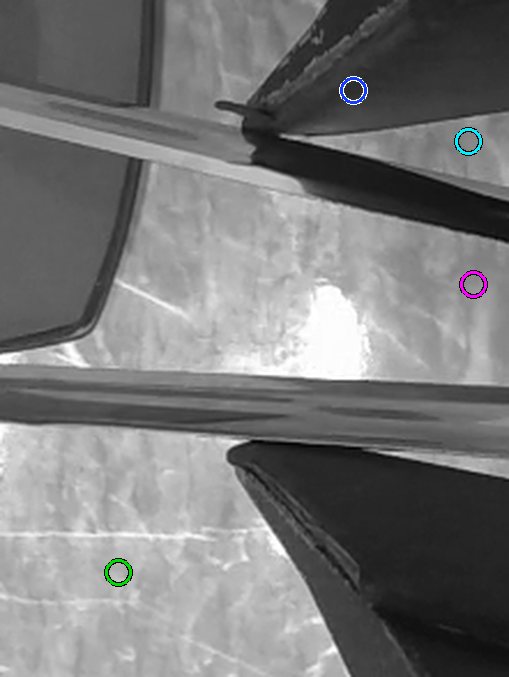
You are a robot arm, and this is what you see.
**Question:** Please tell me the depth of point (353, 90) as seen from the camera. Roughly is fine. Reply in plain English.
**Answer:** Roughly 11 cm.

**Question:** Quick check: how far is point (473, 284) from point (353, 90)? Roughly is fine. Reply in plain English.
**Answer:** 19 cm

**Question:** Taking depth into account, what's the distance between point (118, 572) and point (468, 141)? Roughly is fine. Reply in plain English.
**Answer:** Just about 18 cm.

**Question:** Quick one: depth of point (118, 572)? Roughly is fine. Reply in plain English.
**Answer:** Around 30 cm.

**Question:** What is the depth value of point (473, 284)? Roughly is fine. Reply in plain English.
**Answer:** It's roughly 29 cm from the lens.

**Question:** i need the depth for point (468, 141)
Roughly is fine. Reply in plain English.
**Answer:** Maybe 28 cm.

